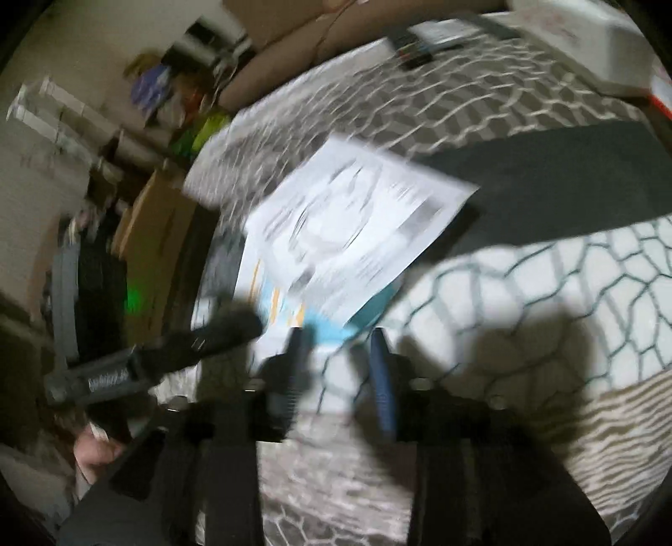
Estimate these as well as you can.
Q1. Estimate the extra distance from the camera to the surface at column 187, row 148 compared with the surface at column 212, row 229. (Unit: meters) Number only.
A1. 1.038

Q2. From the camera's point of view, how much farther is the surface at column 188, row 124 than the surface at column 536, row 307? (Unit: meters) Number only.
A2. 1.068

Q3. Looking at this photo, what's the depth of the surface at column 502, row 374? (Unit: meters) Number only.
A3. 0.104

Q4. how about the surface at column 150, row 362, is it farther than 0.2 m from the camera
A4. no

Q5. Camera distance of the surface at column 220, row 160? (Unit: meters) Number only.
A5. 0.442

